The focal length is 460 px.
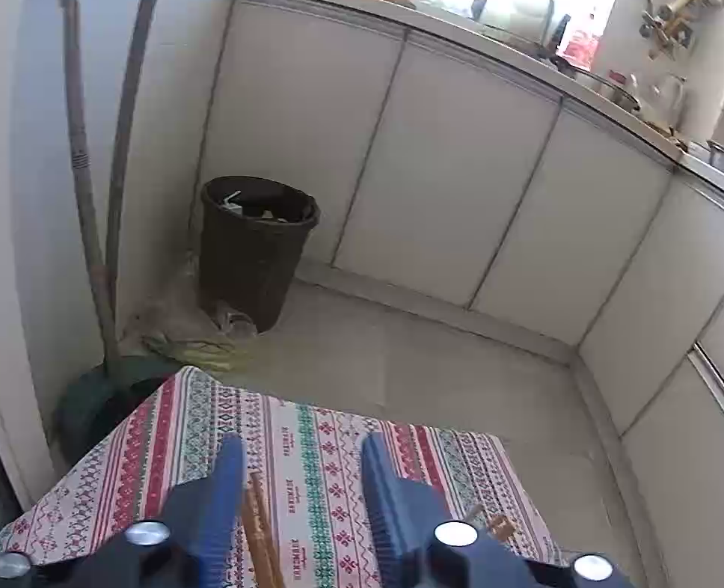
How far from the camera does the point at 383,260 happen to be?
4.038 ft

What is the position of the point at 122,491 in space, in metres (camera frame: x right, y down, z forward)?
(-0.228, 0.189, 0.370)

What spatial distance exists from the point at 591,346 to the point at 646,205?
1.502ft

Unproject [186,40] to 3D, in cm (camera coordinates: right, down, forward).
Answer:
(-31.8, -49.9, 74.6)

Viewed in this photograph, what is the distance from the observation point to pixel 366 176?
1111mm

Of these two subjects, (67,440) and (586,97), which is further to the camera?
(586,97)

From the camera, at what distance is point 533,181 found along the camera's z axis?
1.10m

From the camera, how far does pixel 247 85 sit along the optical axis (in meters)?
1.00

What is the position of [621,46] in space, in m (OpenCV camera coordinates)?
(0.989, -0.934, 1.338)

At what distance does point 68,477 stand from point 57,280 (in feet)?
0.95

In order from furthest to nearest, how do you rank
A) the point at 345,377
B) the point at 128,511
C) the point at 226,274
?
1. the point at 345,377
2. the point at 226,274
3. the point at 128,511

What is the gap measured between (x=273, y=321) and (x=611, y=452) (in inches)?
37.55

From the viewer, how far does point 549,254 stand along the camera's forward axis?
1.20 meters

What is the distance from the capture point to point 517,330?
133.3 cm

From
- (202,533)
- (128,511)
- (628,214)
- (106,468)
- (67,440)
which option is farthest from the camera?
(628,214)

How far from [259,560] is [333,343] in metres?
0.90

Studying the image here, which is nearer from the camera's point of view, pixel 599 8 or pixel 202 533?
pixel 202 533

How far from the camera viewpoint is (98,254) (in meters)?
0.45

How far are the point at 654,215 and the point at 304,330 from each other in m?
1.04

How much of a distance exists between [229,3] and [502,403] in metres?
1.19

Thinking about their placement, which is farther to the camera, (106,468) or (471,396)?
(471,396)

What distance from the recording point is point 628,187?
108.3 centimetres

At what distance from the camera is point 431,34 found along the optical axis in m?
0.93
